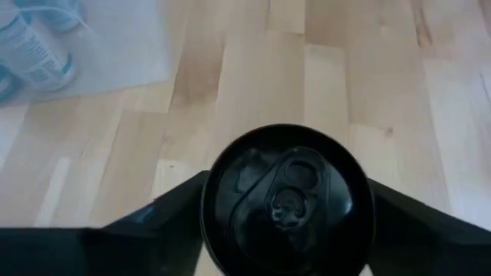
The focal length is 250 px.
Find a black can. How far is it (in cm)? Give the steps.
Position in the image: (288, 201)
Edges: (202, 200), (372, 199)
Size in pixels = √((372 − 202)² + (200 − 199)²) = 170 px
Real size ≈ 5.7 cm
Distance = focal length × real size / size in pixels = 250 × 5.7 / 170 = 8.4 cm
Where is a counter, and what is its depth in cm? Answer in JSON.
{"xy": [322, 77], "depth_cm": 28.6}
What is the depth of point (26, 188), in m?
0.230
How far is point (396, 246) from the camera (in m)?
0.070
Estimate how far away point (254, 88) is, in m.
0.277
